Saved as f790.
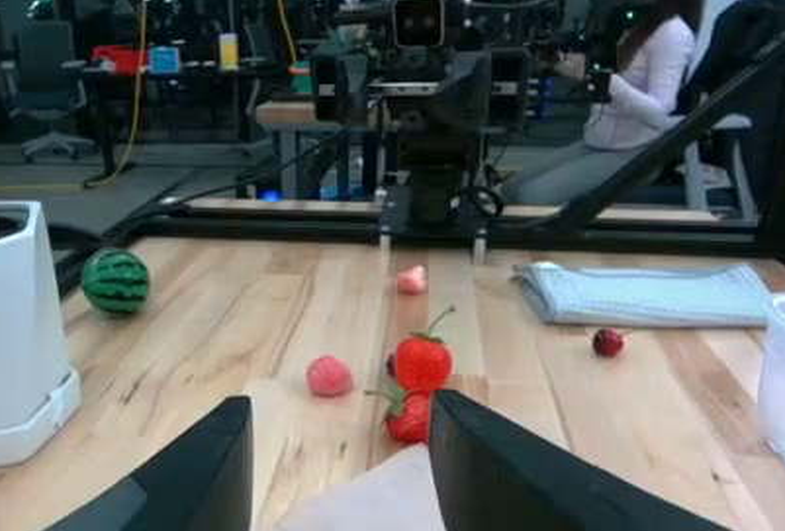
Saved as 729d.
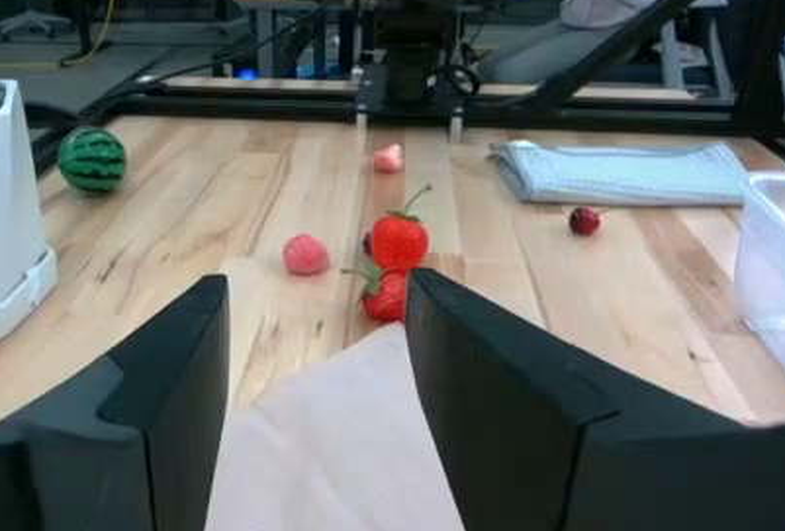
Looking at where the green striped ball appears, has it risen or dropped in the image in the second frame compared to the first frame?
risen
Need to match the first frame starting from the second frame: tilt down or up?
up
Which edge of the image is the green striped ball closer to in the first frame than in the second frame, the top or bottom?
bottom
